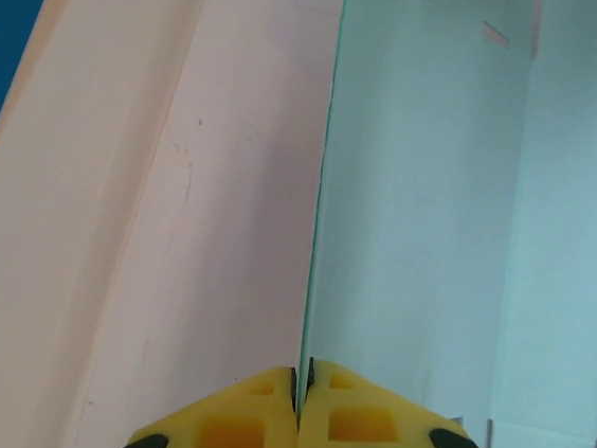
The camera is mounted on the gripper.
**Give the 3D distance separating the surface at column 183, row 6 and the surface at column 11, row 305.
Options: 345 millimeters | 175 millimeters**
345 millimeters

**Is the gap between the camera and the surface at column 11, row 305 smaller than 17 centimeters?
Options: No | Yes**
No

